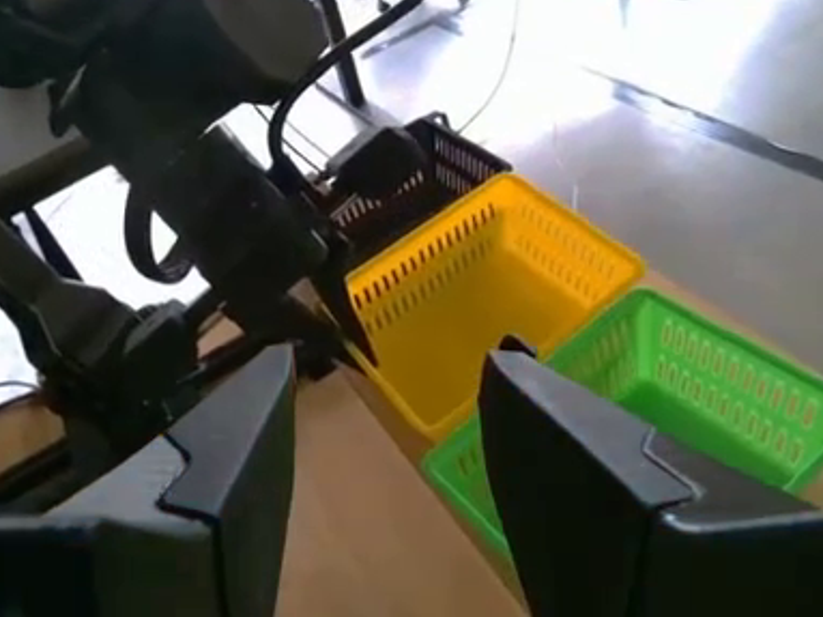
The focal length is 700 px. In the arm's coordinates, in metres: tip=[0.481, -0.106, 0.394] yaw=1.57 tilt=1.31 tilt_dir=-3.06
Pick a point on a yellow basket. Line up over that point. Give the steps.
Yellow basket: pixel (508, 269)
Where the gripper would land: below the image
Offset right in the image ≈ 0.046 m
Offset up in the image ≈ 0.307 m
Image right, in the arm's axes = (cos(yaw), sin(yaw)) = (cos(1.57), sin(1.57)) = (0.001, 1.000)
Image up, in the arm's axes = (-sin(yaw), cos(yaw)) = (-1.000, 0.001)
Move = offset right × image right + offset up × image up = 0.046 × (0.001, 1.000) + 0.307 × (-1.000, 0.001) = (-0.307, 0.046) m
New position = tip + move = (0.481, -0.106) + (-0.307, 0.046) = (0.174, -0.060) m
Length of the move = √((-0.307)² + 0.046²) = 0.310 m
Already lined up (within 0.02 m)? 0.310 ≥ 0.02, so no
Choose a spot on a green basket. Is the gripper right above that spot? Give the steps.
Green basket: pixel (746, 405)
Where the gripper would land: below the image
Offset right in the image ≈ 0.131 m
Offset up in the image ≈ 0.148 m
Image right, in the arm's axes = (cos(yaw), sin(yaw)) = (cos(1.57), sin(1.57)) = (0.001, 1.000)
Image up, in the arm's axes = (-sin(yaw), cos(yaw)) = (-1.000, 0.001)
Move = offset right × image right + offset up × image up = 0.131 × (0.001, 1.000) + 0.148 × (-1.000, 0.001) = (-0.148, 0.131) m
New position = tip + move = (0.481, -0.106) + (-0.148, 0.131) = (0.333, 0.025) m
Length of the move = √((-0.148)² + 0.131²) = 0.198 m
Lined up (within 0.02 m)? 0.198 ≥ 0.02, so no
